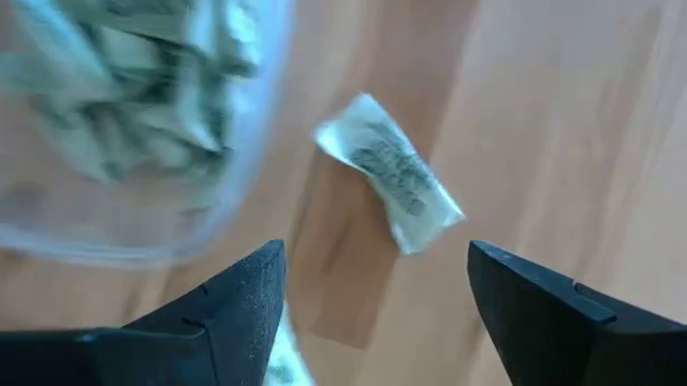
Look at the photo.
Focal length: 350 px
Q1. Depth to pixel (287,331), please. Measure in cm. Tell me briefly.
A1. The z-distance from the camera to pixel (287,331) is 13.8 centimeters.

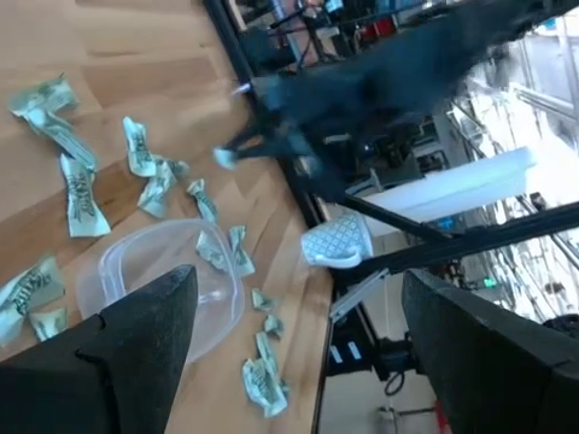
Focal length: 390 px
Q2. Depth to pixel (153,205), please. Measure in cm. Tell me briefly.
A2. The z-distance from the camera to pixel (153,205) is 34.5 centimeters.

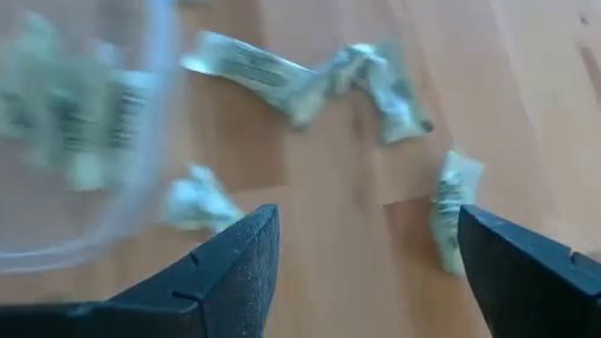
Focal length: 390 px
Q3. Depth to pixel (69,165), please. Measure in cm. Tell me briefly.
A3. The z-distance from the camera to pixel (69,165) is 20.0 centimeters.

